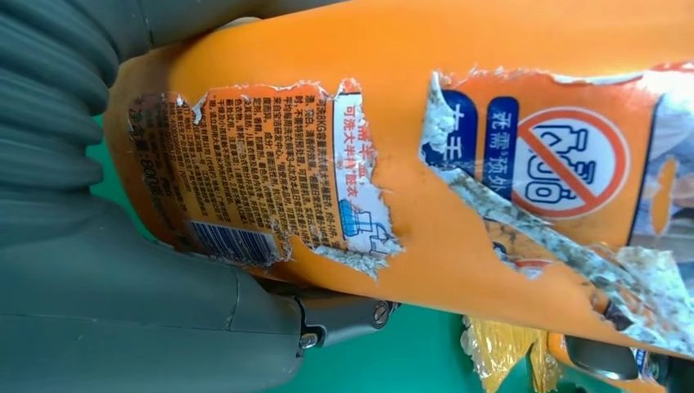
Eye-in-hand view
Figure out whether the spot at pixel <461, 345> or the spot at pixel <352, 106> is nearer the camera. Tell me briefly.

The spot at pixel <352, 106>, by the look of it.

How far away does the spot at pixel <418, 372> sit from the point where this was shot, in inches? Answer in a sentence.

The camera is 13.4 inches from the spot at pixel <418, 372>.

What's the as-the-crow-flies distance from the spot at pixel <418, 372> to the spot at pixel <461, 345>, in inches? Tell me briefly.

2.6 inches or so.

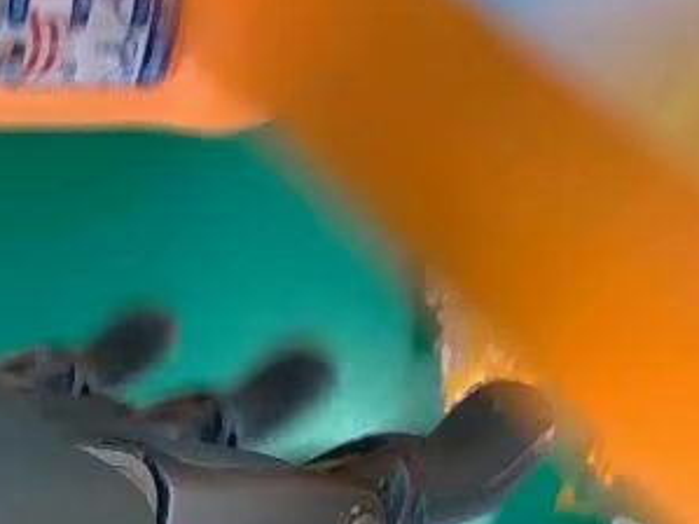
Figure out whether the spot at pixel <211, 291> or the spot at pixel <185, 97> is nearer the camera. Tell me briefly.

The spot at pixel <185, 97>, by the look of it.

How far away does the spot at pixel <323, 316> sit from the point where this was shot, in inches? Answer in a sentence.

The camera is 16.7 inches from the spot at pixel <323, 316>.

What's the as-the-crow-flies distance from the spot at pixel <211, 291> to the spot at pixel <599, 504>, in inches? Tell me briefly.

13.2 inches or so.

